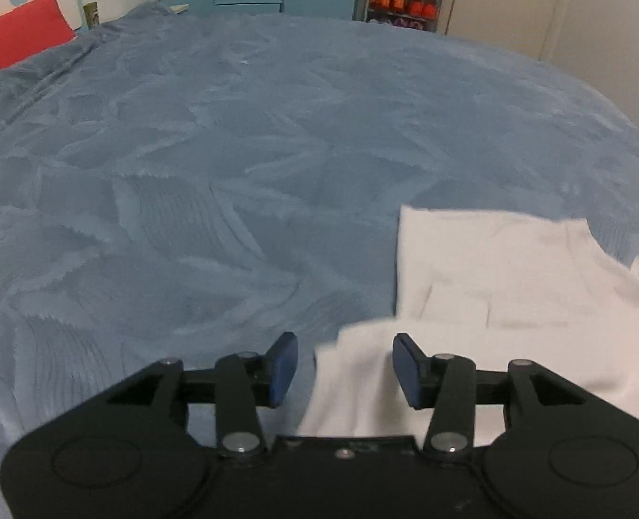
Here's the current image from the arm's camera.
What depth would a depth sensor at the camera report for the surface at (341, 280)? about 27 cm
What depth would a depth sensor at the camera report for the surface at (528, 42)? about 193 cm
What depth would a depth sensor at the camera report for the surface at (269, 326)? about 25 cm
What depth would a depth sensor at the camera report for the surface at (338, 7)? about 157 cm
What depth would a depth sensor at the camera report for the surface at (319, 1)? about 155 cm
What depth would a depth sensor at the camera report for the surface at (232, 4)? about 155 cm
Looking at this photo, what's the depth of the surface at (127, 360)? about 22 cm
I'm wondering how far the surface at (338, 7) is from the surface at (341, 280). about 191 cm
